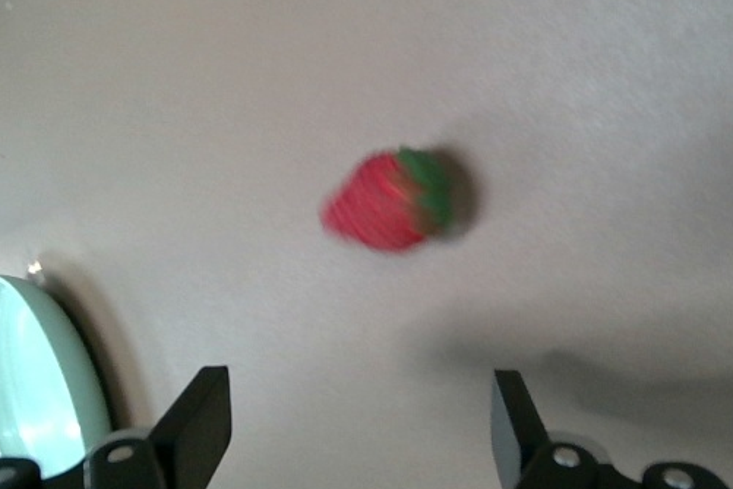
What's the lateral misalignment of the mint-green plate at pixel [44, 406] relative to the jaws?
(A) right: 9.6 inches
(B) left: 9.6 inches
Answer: B
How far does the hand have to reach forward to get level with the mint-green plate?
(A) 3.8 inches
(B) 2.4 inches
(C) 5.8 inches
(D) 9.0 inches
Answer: D
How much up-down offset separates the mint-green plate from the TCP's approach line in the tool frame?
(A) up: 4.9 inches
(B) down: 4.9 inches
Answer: B
